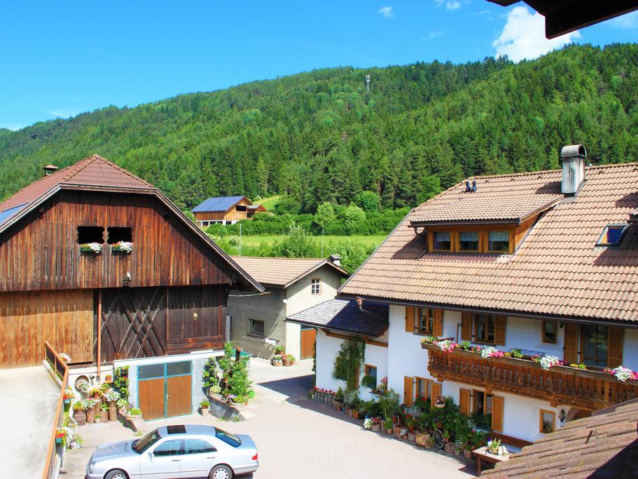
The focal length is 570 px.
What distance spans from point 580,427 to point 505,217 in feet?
46.2

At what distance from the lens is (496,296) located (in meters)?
17.8

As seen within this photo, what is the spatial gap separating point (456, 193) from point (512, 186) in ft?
7.82

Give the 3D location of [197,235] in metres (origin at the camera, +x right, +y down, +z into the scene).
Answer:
(-4.61, -0.16, 21.47)

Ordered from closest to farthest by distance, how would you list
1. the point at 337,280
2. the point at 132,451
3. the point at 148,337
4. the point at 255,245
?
the point at 132,451, the point at 148,337, the point at 337,280, the point at 255,245

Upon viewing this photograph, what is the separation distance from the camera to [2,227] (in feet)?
57.2

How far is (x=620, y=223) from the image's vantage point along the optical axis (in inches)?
706

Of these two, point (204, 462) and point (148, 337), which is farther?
point (148, 337)

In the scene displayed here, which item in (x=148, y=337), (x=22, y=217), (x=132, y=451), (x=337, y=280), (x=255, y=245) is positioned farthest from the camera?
(x=255, y=245)

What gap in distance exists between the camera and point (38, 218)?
726 inches

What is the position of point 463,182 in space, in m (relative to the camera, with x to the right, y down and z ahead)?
(6.34, -2.48, 24.93)

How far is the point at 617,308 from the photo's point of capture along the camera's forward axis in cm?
1518

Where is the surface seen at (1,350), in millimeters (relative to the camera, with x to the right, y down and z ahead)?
(-10438, 3633, 18548)

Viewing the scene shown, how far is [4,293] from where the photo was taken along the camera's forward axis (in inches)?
736

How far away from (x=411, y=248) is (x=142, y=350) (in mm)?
11095

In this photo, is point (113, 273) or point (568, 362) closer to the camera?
point (568, 362)

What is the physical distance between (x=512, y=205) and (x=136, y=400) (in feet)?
51.0

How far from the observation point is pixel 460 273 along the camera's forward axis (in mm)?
19818

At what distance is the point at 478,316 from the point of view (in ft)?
62.1

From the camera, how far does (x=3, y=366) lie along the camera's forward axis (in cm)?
1858

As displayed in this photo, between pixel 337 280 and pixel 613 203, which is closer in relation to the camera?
pixel 613 203

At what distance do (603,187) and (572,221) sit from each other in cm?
206

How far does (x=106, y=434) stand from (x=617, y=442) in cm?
1888
